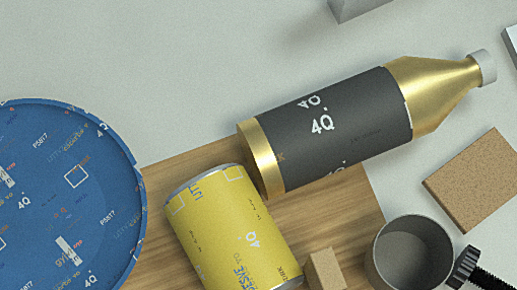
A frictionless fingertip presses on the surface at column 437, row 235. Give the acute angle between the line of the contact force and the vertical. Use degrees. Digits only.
89

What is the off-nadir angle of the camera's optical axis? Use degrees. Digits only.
15

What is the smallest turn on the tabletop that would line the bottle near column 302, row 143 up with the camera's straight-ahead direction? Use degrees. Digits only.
65

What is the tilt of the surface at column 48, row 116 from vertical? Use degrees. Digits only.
57

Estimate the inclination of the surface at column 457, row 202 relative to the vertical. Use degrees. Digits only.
90

